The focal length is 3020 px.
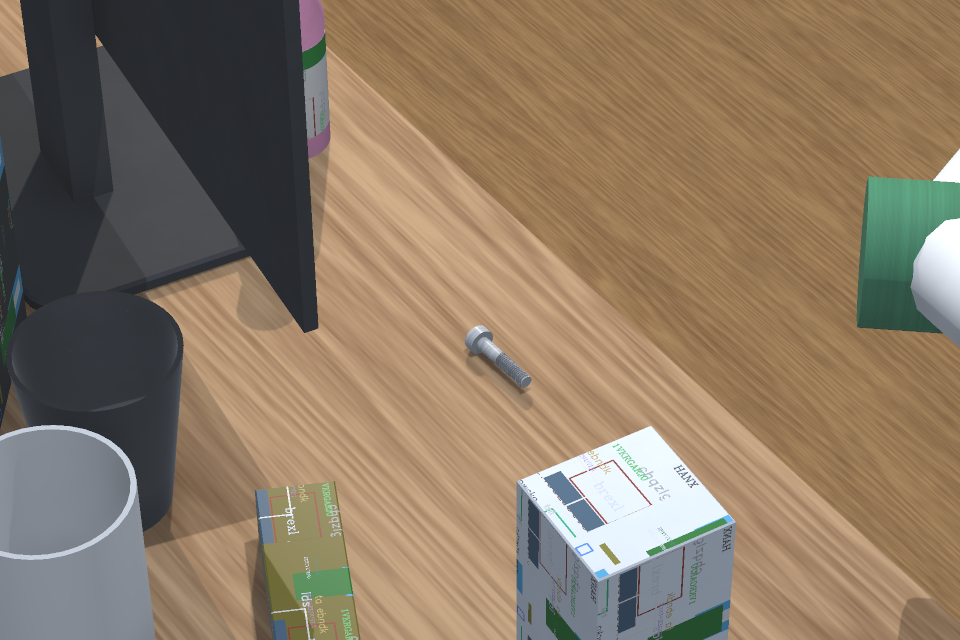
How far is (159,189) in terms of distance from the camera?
1794mm

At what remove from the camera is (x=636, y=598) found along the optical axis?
1.333 metres

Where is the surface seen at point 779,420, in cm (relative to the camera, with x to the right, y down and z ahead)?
(28.4, 9.5, 286.9)

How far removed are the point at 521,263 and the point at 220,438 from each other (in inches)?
8.64

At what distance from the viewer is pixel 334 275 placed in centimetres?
175.1

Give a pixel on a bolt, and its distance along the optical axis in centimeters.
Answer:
(485, 345), 169.0 centimeters

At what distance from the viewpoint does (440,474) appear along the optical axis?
1631 mm

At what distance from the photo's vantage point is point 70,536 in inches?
61.09

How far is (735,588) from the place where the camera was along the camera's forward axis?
5.143 feet

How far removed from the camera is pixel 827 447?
284.2 centimetres

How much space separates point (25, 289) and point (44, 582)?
1.057ft

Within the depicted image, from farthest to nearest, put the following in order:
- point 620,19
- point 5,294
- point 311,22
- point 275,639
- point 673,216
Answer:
point 620,19
point 673,216
point 311,22
point 5,294
point 275,639

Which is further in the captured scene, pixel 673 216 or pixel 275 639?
pixel 673 216

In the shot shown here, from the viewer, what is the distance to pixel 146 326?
1582mm

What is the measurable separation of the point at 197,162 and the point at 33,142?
247 mm

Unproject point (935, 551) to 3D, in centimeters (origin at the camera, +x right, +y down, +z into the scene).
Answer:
(41.3, 21.0, 274.2)

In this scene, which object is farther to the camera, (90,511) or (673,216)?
(673,216)

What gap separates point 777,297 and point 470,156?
1.241 feet
